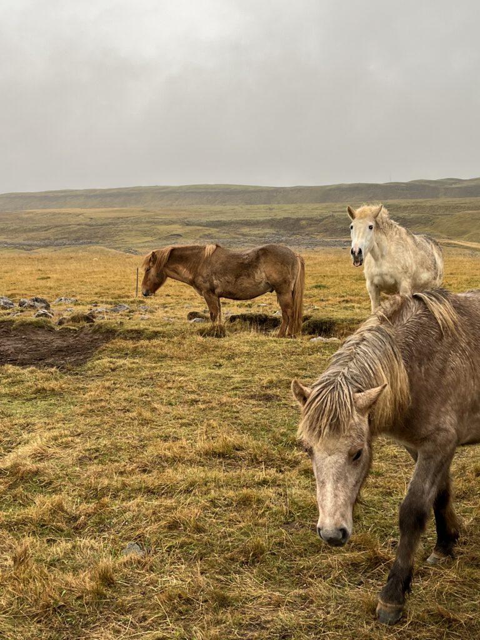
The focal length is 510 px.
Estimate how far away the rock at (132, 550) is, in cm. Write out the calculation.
Endpoints: (121, 551), (144, 551)
True size ≈ 18.2 cm
Size in pixels = 144 - 121 = 23 px
Distance from the camera = focal length · true size / size in pixels = 510 · 18.2 / 23 = 403.6 cm
